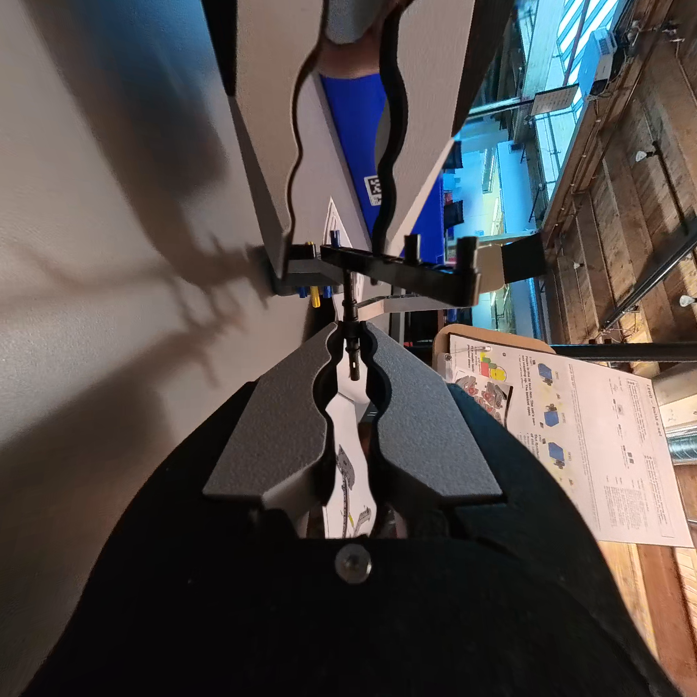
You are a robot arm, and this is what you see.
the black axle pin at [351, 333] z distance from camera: 5 inches
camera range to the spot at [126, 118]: 4 inches
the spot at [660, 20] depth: 145 inches
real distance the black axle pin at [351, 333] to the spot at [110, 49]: 5 inches
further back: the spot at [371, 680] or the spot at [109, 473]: the spot at [109, 473]
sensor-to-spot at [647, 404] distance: 22 inches
